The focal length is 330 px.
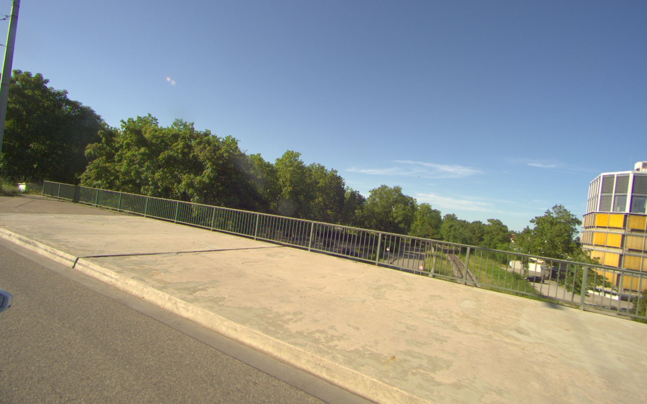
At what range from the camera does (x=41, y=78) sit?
92.8 ft

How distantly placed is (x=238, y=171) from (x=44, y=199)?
36.4ft

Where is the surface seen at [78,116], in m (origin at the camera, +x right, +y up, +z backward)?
(-23.22, 8.57, -31.36)

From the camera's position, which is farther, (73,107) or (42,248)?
(73,107)

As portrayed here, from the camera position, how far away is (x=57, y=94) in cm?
2945

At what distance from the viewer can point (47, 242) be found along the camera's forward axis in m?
7.15

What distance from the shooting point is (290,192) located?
5237 centimetres

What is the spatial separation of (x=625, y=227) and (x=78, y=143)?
83453 millimetres

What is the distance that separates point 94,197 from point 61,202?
2.48 metres

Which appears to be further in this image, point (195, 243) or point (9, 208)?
point (9, 208)

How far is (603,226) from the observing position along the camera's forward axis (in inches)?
2502

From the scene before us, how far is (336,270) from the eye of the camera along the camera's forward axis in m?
7.98

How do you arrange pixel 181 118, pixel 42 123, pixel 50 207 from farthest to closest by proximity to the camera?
1. pixel 181 118
2. pixel 42 123
3. pixel 50 207

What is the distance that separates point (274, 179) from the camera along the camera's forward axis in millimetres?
52892

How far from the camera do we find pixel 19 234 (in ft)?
25.2

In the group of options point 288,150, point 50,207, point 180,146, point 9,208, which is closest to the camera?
point 9,208

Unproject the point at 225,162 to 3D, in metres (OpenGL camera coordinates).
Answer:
(-5.33, 2.55, -17.94)

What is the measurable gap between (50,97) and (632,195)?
85644mm

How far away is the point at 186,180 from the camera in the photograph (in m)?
17.4

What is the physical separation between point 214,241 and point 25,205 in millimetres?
10982

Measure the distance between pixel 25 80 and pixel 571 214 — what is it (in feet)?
324

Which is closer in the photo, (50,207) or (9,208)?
(9,208)

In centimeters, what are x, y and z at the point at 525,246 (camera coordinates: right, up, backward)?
(4563, -788, -7556)
